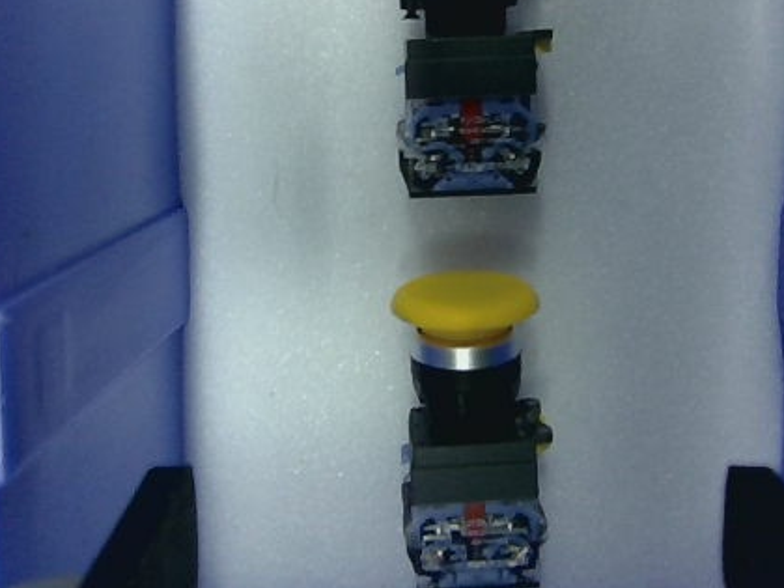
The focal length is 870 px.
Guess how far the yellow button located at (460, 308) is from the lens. 21.9 centimetres.
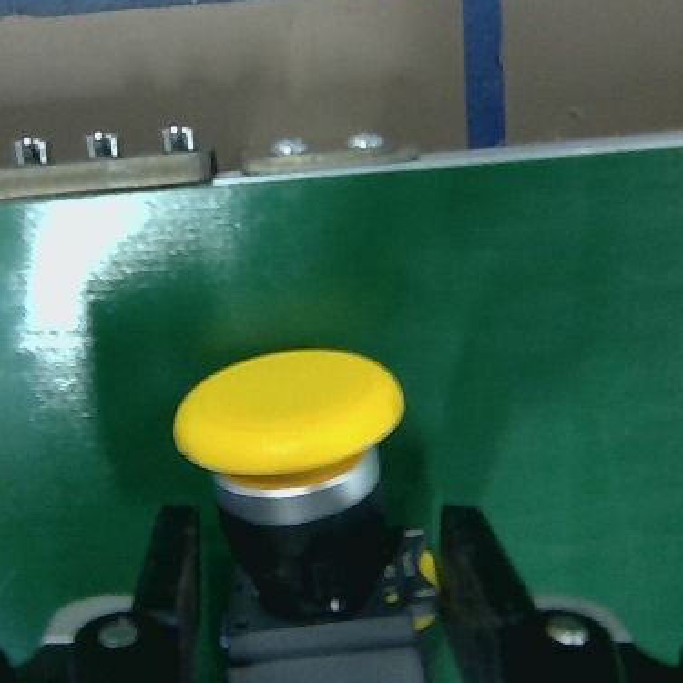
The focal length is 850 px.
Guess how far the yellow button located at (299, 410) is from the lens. 14.6 centimetres.
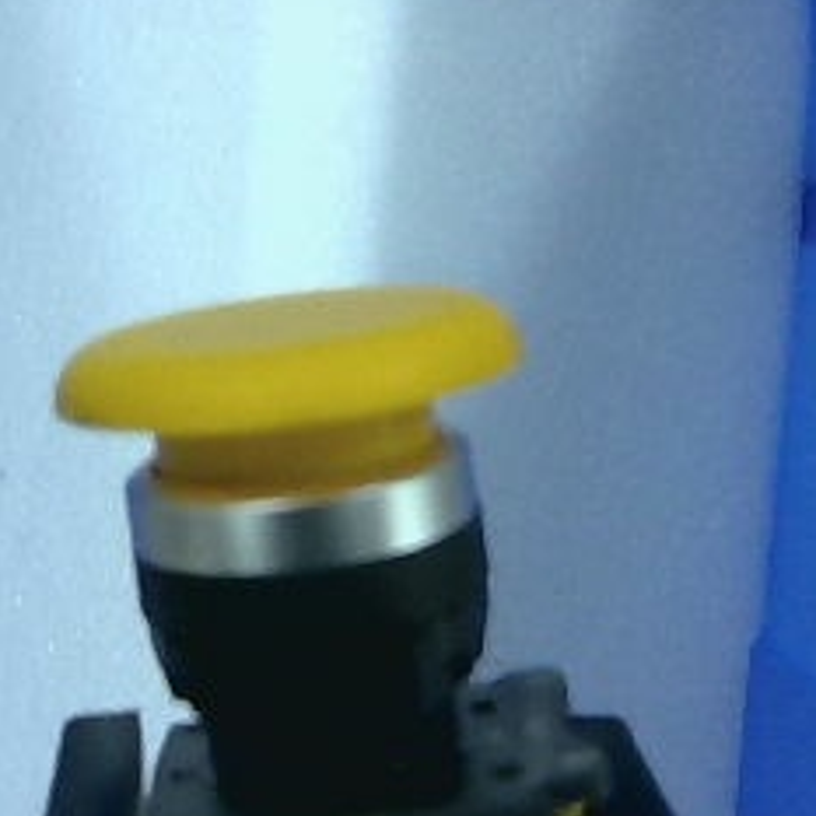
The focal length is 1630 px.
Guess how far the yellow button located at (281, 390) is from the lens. 13.4 centimetres.
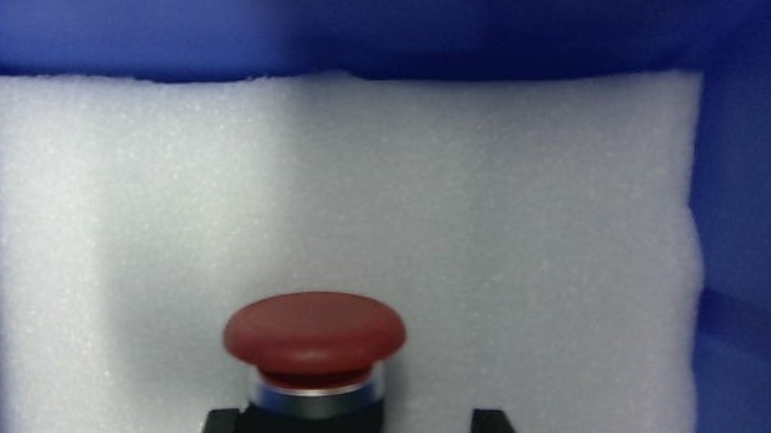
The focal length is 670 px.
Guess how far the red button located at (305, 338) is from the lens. 15.0 centimetres.
